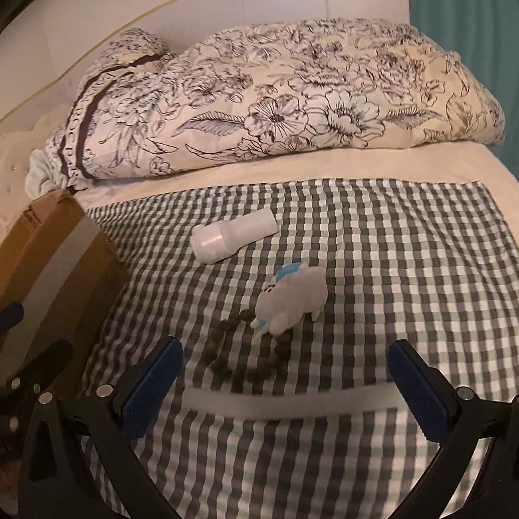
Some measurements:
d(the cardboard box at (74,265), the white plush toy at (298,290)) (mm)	243
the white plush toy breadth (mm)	54
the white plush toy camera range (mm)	196
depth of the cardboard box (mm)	197
